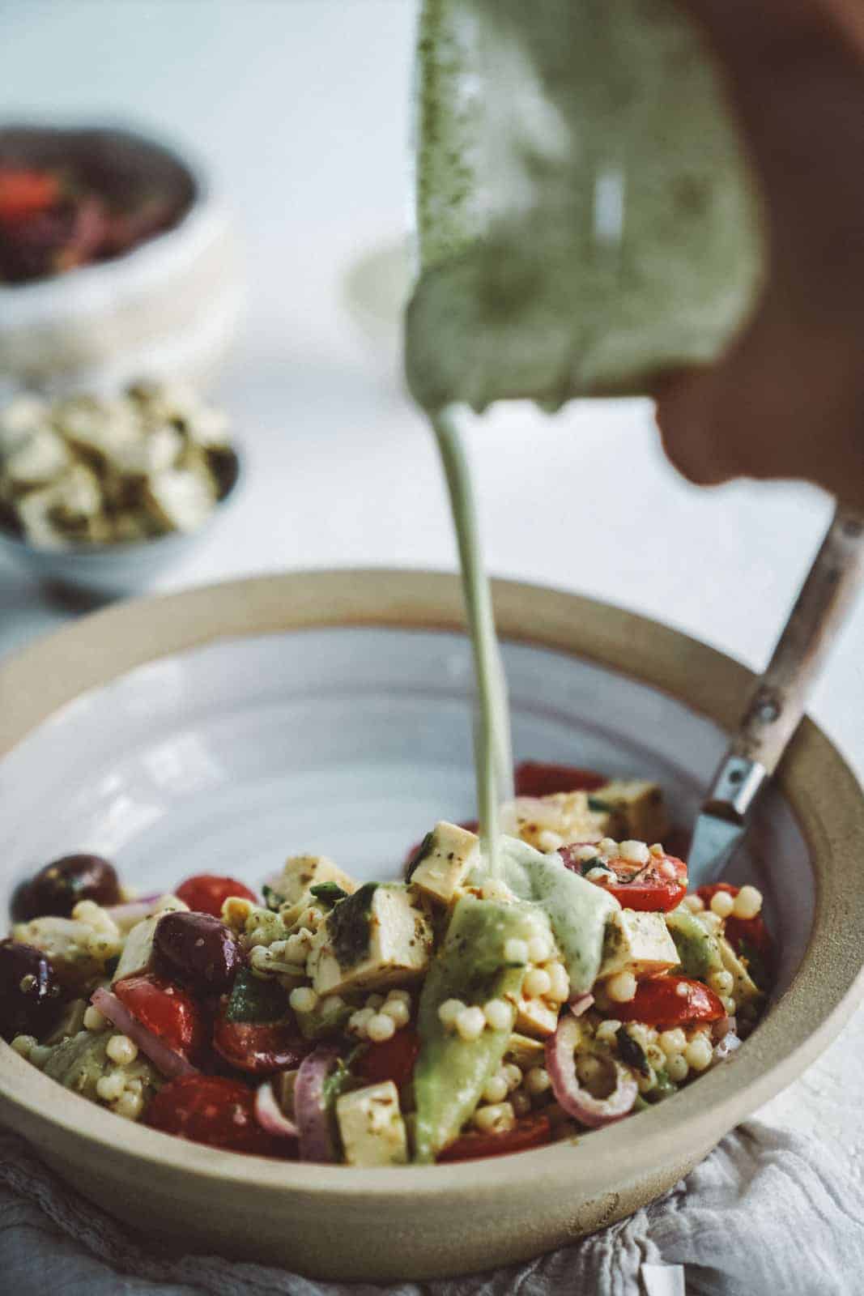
Which is closer: the white cheese cube at (372, 941), the kalamata olive at (66, 888)?
Answer:
The white cheese cube
Determine the physical width of the white cheese cube at (372, 941). Report lengths in cm.
Answer:
About 2.0 cm
Tell me how wide the green avocado slice at (469, 984) is. Report lengths in cm.
Answer:
About 1.9 cm
Check the length of the red cherry tomato at (213, 1114). Report lengths in cm.
Answer:
About 2.9 cm
Give the true size of the kalamata olive at (66, 888) along its longest axis. Report lengths in cm.
Answer:
About 2.6 cm
How far do you reckon the green avocado slice at (469, 984) is from the white cheese cube at (372, 941) (cm)?
Answer:
About 2.1 cm
